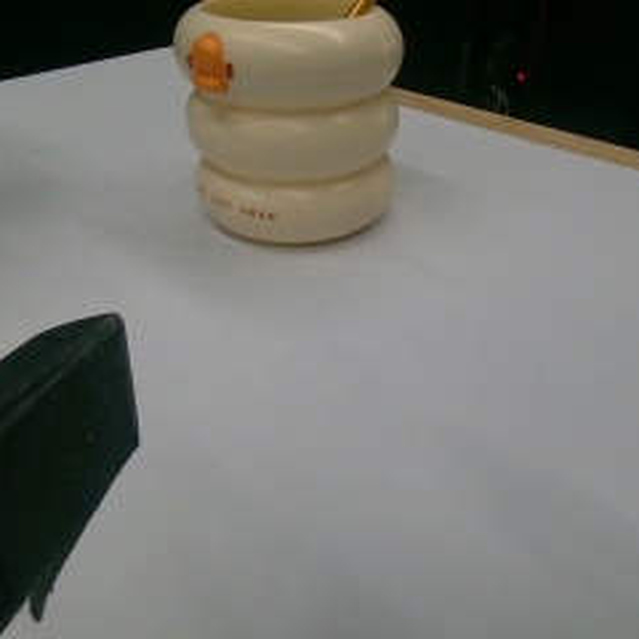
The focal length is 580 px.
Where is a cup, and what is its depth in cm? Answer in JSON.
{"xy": [288, 65], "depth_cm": 22.6}
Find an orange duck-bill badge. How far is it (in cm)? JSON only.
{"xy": [206, 62], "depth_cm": 22.9}
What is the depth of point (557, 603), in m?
0.147
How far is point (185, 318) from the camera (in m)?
0.236
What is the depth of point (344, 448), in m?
0.185
